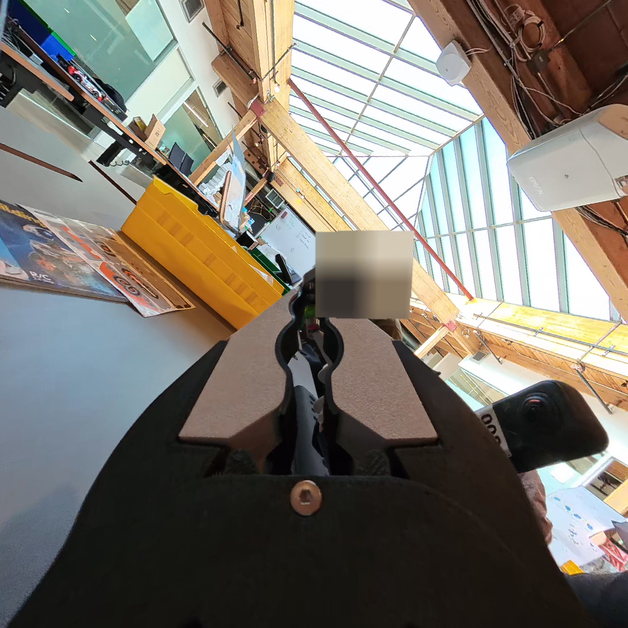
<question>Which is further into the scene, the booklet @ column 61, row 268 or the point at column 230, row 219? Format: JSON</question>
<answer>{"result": "point at column 230, row 219"}</answer>
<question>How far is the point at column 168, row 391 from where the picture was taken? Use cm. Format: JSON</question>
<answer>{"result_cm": 7.6}</answer>
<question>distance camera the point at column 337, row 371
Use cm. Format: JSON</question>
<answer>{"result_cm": 8.2}</answer>
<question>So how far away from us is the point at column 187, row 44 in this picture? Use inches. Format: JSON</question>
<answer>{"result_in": 191.7}</answer>
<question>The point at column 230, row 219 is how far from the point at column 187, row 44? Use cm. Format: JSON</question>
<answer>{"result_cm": 608.9}</answer>
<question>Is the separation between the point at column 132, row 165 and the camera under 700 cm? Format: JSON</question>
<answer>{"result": true}</answer>
